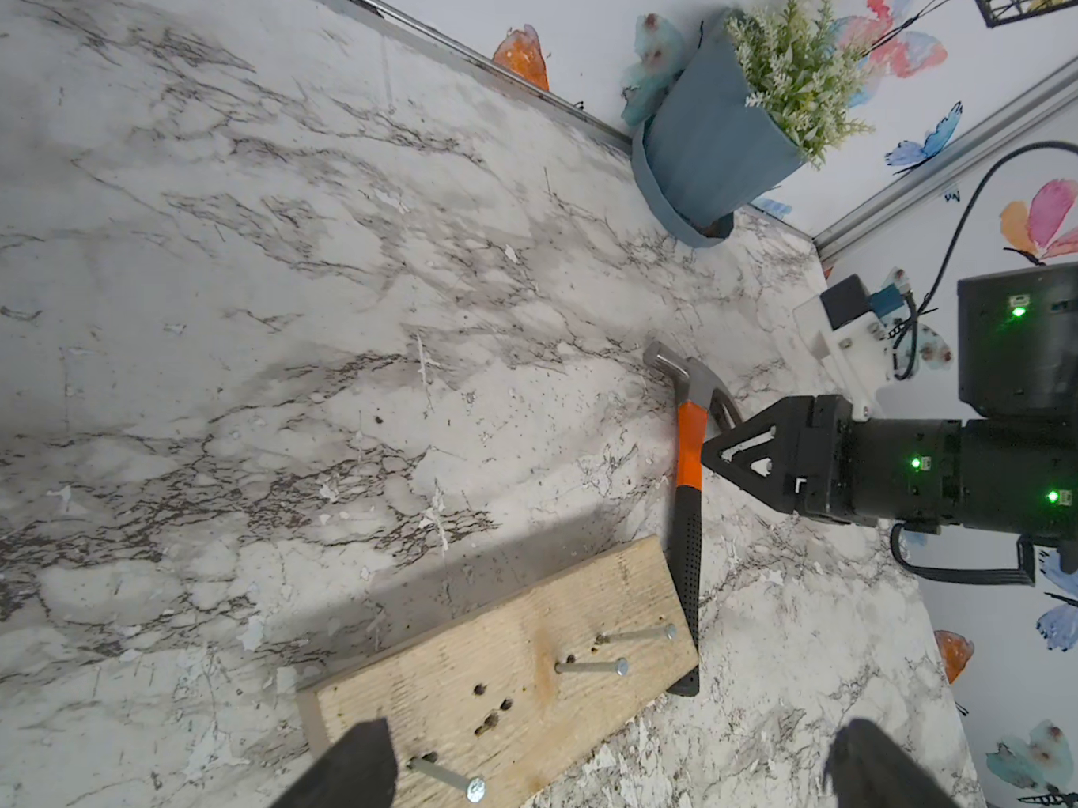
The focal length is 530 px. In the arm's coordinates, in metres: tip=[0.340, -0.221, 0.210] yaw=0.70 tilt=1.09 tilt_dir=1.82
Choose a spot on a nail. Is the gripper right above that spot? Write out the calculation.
Nail: at (472, 785)
Spot straight below the gripper: (317, 729)
Offset right in the image ≈ 0.032 m
Offset up in the image ≈ -0.015 m
Image right, in the arm's axes = (cos(yaw), sin(yaw)) = (cos(0.70), sin(0.70)) = (0.765, 0.644)
Image up, in the arm's axes = (-sin(yaw), cos(yaw)) = (-0.644, 0.765)
Move = offset right × image right + offset up × image up = 0.032 × (0.765, 0.644) + (-0.015) × (-0.644, 0.765) = (0.034, 0.009) m
New position = tip + move = (0.340, -0.221) + (0.034, 0.009) = (0.374, -0.212) m
Length of the move = √(0.034² + 0.009²) = 0.035 m
Lined up (within 0.02 m)? 0.035 ≥ 0.02, so no
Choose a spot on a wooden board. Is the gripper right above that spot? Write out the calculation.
Wooden board: at (498, 647)
Spot straight below the gripper: (317, 729)
Offset right in the image ≈ 0.064 m
Offset up in the image ≈ 0.032 m
Image right, in the arm's axes = (cos(yaw), sin(yaw)) = (cos(0.70), sin(0.70)) = (0.765, 0.644)
Image up, in the arm's axes = (-sin(yaw), cos(yaw)) = (-0.644, 0.765)
Move = offset right × image right + offset up × image up = 0.064 × (0.765, 0.644) + 0.032 × (-0.644, 0.765) = (0.028, 0.066) m
New position = tip + move = (0.340, -0.221) + (0.028, 0.066) = (0.368, -0.155) m
Length of the move = √(0.028² + 0.066²) = 0.072 m
Lined up (within 0.02 m)? 0.072 ≥ 0.02, so no
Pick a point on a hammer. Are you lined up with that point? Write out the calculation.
Hammer: at (704, 400)
Spot straight below the gripper: (317, 729)
Offset right in the image ≈ 0.243 m
Offset up in the image ≈ 0.228 m
Image right, in the arm's axes = (cos(yaw), sin(yaw)) = (cos(0.70), sin(0.70)) = (0.765, 0.644)
Image up, in the arm's axes = (-sin(yaw), cos(yaw)) = (-0.644, 0.765)
Move = offset right × image right + offset up × image up = 0.243 × (0.765, 0.644) + 0.228 × (-0.644, 0.765) = (0.039, 0.331) m
New position = tip + move = (0.340, -0.221) + (0.039, 0.331) = (0.379, 0.110) m
Length of the move = √(0.039² + 0.331²) = 0.333 m
Lined up (within 0.02 m)? 0.333 ≥ 0.02, so no
